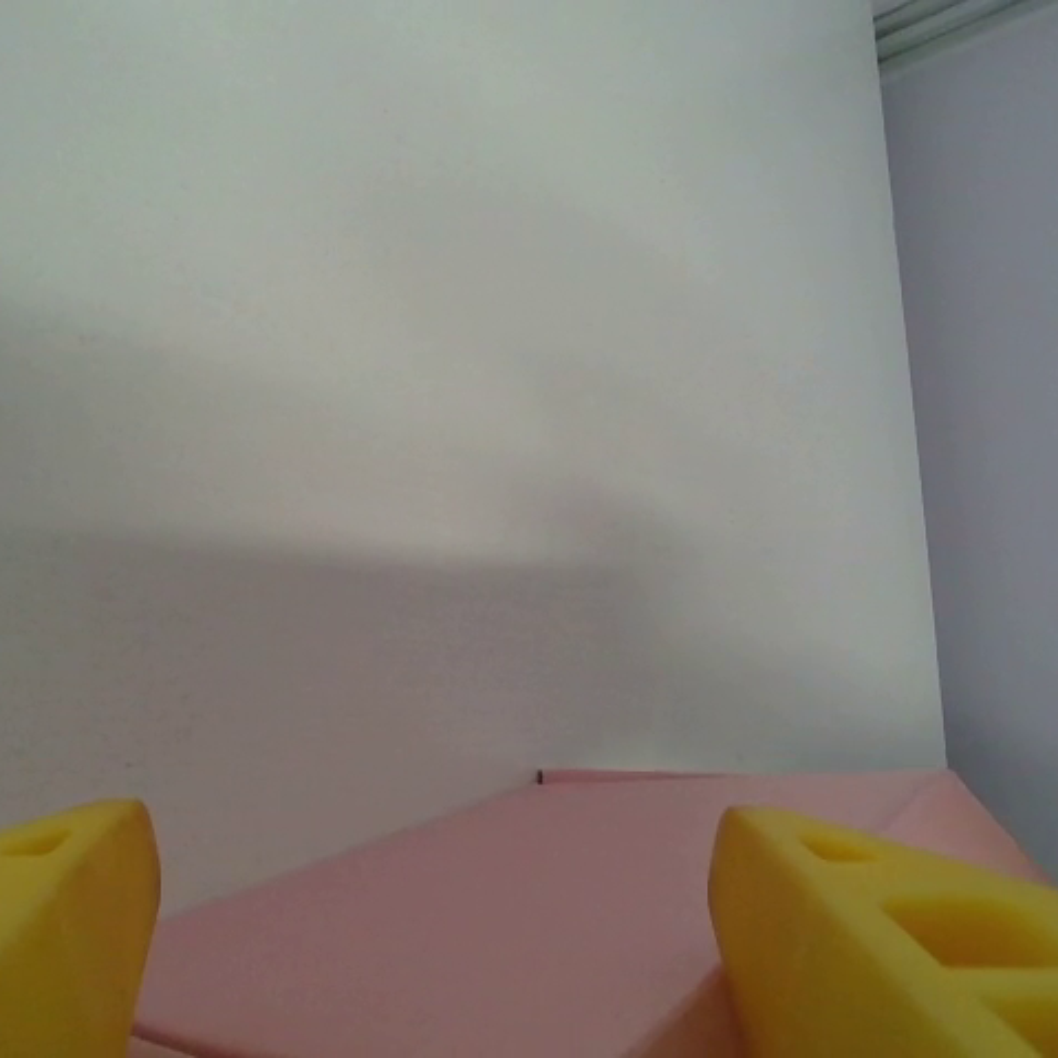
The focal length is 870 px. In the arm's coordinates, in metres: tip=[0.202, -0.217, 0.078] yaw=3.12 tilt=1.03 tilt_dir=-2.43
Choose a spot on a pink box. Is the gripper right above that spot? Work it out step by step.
Pink box: at (576, 904)
Spot straight below the gripper: (108, 786)
Gap right in the picture ≈ 0.031 m
Gap up in the picture ≈ -0.013 m
Picture right, in the arm's axes = (cos(yaw), sin(yaw)) = (cos(3.12), sin(3.12)) = (-1.000, 0.022)
Picture up, in the arm's axes = (-sin(yaw), cos(yaw)) = (-0.022, -1.000)
Move = gap right × picture right + gap up × picture up = 0.031 × (-1.000, 0.022) + (-0.013) × (-0.022, -1.000) = (-0.031, 0.014) m
New position = tip + move = (0.202, -0.217) + (-0.031, 0.014) = (0.171, -0.203) m
Distance to move = √((-0.031)² + 0.014²) = 0.034 m
Lined up (within 0.02 m)? 0.034 ≥ 0.02, so no
